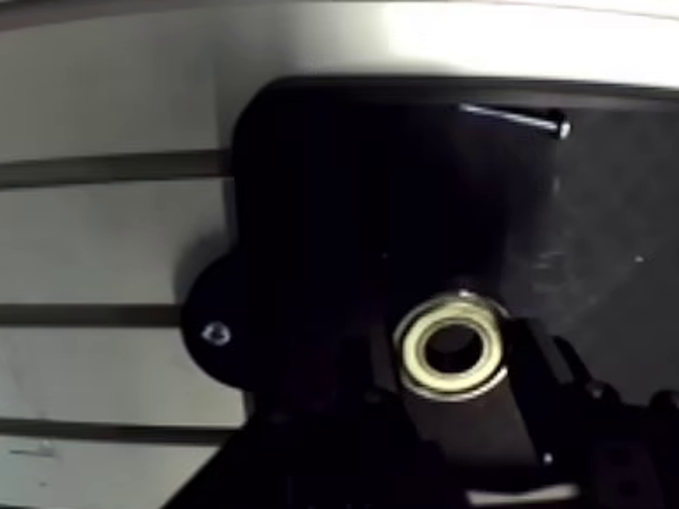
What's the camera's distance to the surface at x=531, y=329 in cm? 16.6cm
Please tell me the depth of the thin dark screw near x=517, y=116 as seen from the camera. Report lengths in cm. 17.7cm
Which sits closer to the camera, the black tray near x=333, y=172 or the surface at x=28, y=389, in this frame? the black tray near x=333, y=172
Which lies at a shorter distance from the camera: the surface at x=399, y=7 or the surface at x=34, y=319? the surface at x=399, y=7
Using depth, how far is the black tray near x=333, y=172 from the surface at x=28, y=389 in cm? 13.8cm
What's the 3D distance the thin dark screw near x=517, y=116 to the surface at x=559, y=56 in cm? 2.2cm
